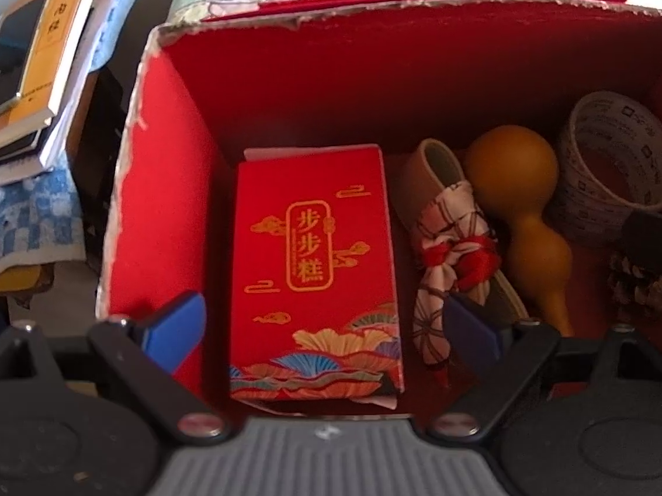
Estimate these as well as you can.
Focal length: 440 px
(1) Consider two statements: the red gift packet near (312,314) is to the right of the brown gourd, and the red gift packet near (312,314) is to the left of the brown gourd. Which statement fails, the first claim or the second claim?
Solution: the first claim
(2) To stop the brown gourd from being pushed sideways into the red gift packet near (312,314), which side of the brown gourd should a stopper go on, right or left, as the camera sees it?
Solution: left
